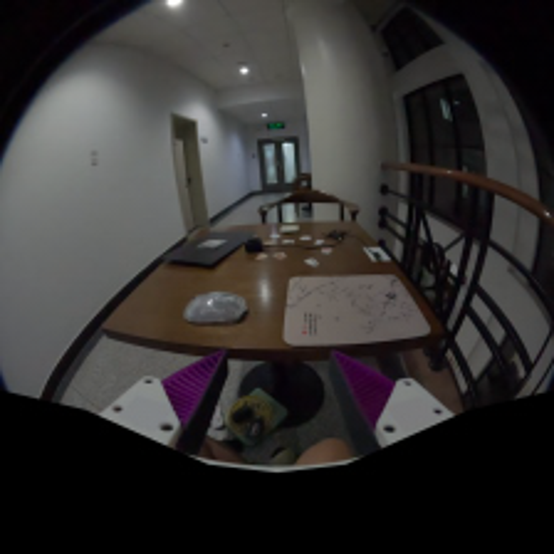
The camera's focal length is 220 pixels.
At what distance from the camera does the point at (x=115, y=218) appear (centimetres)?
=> The point at (x=115, y=218) sits about 167.8 cm away.
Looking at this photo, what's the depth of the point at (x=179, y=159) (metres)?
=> Around 3.072 m.
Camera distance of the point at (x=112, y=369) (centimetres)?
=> It's 107.9 cm away.
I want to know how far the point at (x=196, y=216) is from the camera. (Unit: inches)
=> It's about 153.3 in away.
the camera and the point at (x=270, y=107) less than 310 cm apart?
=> No.
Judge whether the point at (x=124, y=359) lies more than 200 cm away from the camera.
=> No.
